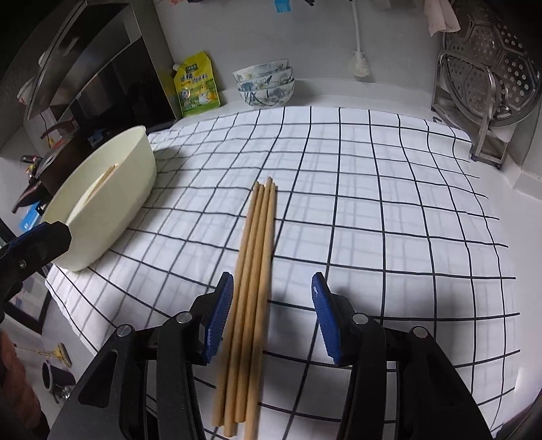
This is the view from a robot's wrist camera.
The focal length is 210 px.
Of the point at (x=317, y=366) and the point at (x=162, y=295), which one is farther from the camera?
point at (x=162, y=295)

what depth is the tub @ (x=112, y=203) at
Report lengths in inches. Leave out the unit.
7.5

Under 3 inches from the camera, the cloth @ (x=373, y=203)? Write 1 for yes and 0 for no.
0

